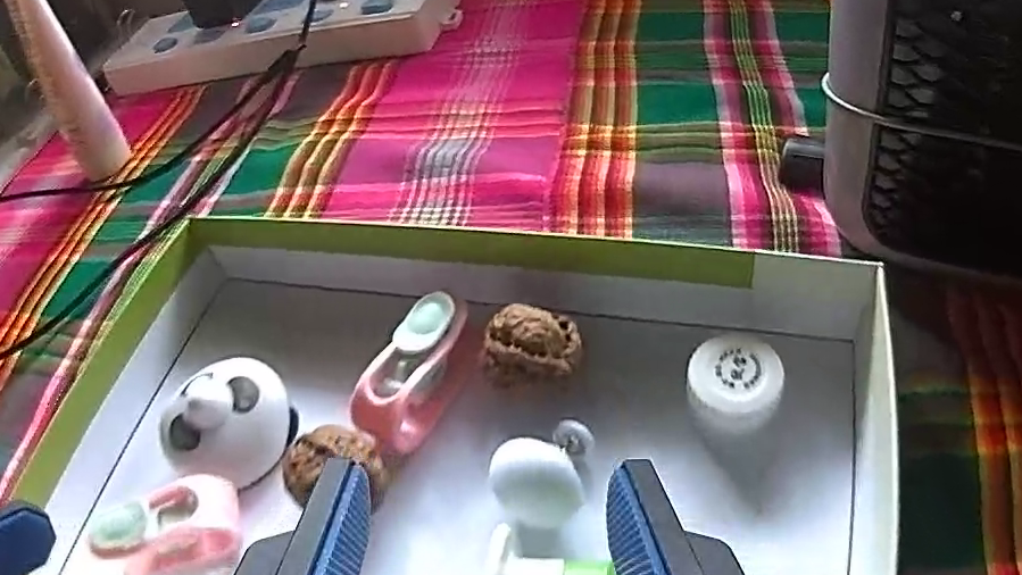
Could you tell me the width of the brown wrinkled walnut seen at column 528, row 342? Roughly 2.7 centimetres
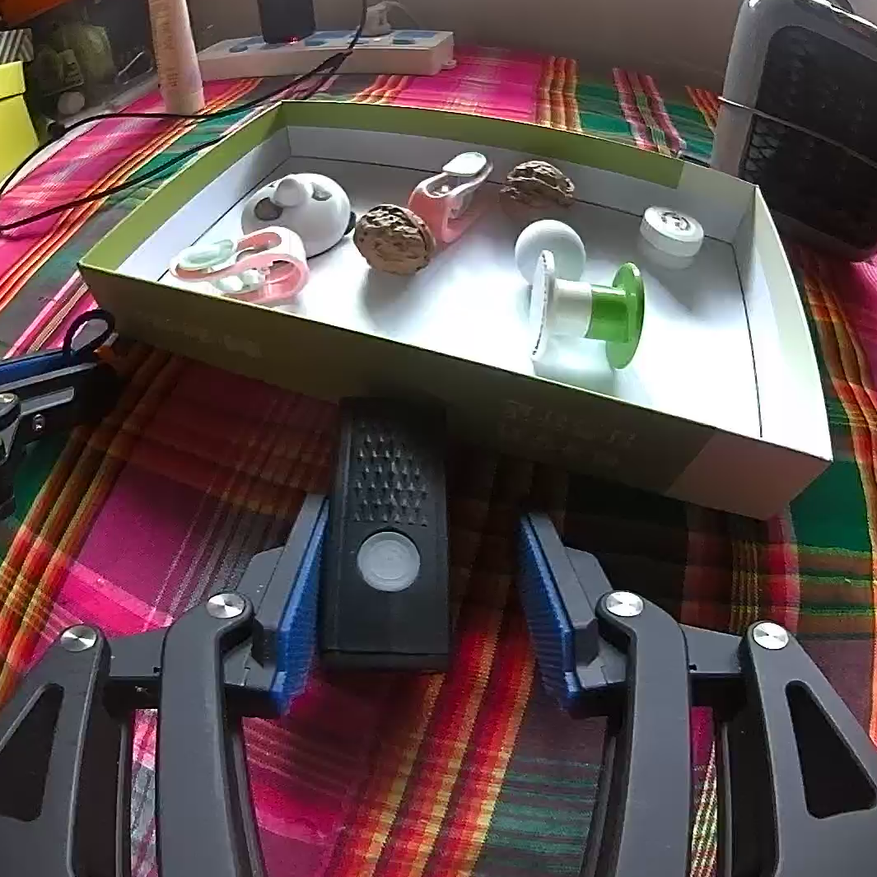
Could you tell me the width of the black rectangular remote seen at column 387, row 548? Roughly 2.5 centimetres
